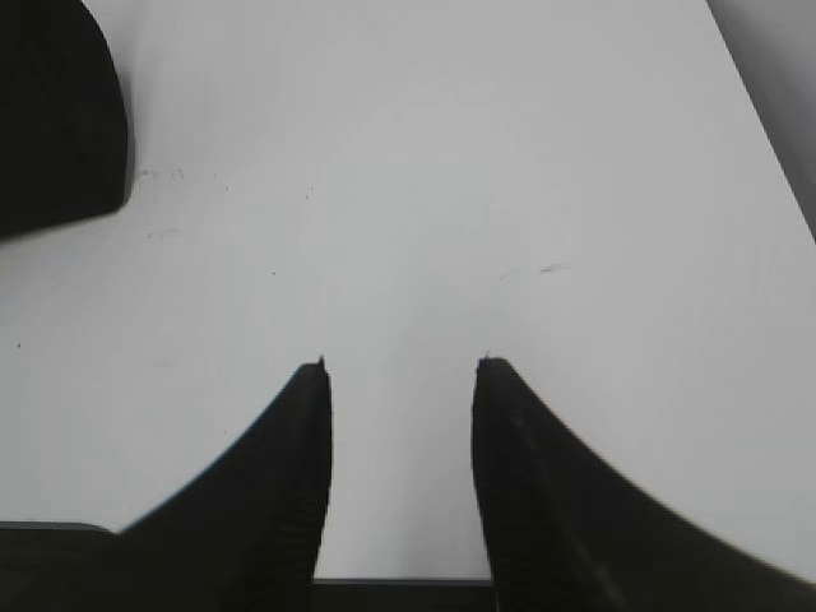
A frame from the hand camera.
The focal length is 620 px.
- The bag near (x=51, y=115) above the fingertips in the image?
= yes
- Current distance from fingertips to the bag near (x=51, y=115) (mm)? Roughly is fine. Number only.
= 333
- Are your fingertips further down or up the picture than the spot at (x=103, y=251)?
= down
